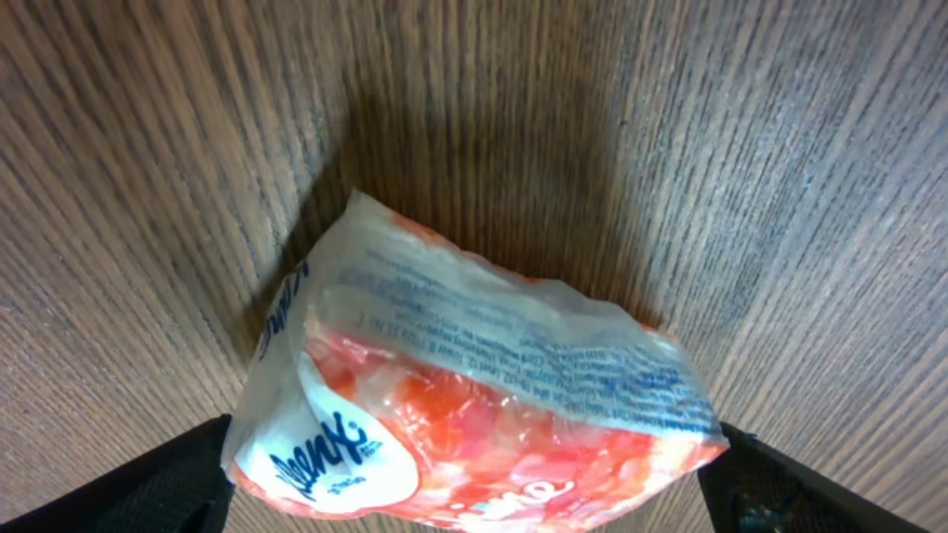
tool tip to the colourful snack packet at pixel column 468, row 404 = 0.031 meters.
